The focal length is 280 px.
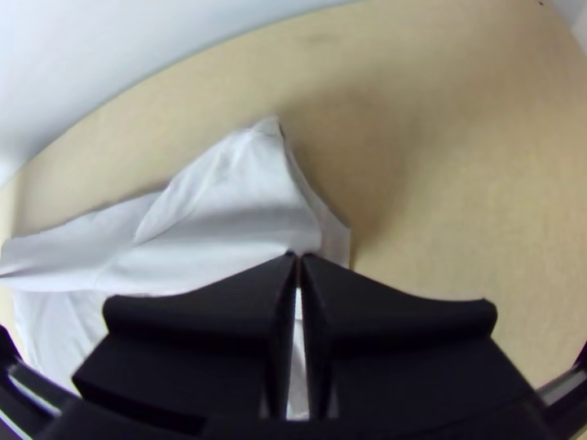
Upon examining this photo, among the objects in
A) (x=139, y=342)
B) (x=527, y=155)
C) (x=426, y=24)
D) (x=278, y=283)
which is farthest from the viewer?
(x=426, y=24)

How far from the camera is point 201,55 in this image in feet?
0.806

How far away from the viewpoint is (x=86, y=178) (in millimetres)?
274

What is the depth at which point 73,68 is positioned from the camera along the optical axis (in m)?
0.225

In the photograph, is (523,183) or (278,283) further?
(523,183)

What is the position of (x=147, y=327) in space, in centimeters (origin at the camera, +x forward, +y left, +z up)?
(3.9, 2.3, -1.8)

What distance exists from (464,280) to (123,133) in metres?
0.354

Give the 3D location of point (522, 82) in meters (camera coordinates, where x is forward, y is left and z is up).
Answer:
(0.162, -0.203, 0.113)

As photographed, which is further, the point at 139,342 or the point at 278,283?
the point at 278,283

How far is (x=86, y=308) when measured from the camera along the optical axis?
251 mm

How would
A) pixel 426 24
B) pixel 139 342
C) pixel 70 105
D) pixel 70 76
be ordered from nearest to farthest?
pixel 139 342 → pixel 426 24 → pixel 70 76 → pixel 70 105

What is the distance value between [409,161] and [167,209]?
19.1cm

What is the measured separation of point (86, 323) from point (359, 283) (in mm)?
338

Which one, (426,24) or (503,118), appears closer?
(503,118)

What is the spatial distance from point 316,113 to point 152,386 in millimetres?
210

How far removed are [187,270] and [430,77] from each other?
0.806 feet

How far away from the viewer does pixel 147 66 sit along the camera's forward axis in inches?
10.79

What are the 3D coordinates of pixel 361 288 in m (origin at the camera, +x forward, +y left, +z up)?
(0.066, -0.016, -0.017)

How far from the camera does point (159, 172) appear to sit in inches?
9.47

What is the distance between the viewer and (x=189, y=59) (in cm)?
25.0

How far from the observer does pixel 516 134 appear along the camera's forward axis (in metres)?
0.163

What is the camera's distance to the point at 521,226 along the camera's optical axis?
159 millimetres

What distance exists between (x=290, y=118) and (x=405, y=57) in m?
0.113
